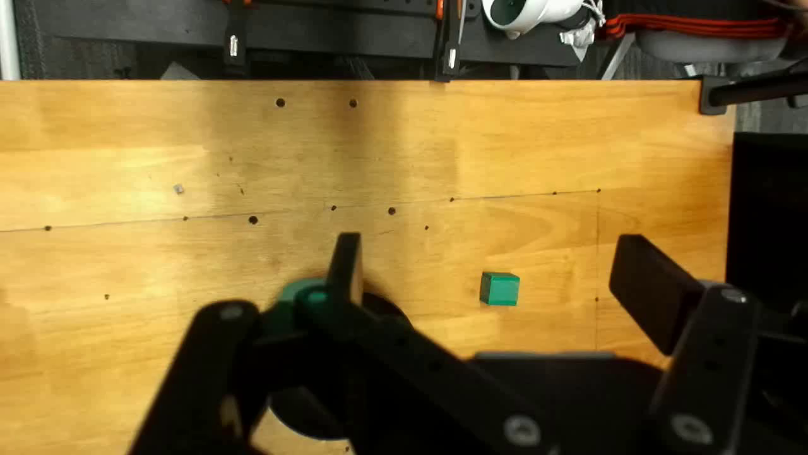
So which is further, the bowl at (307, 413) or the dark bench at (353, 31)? the dark bench
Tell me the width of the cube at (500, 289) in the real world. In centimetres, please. 5.3 centimetres
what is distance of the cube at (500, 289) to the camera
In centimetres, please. 63.1 centimetres
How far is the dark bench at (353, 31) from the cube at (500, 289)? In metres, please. 0.385 metres
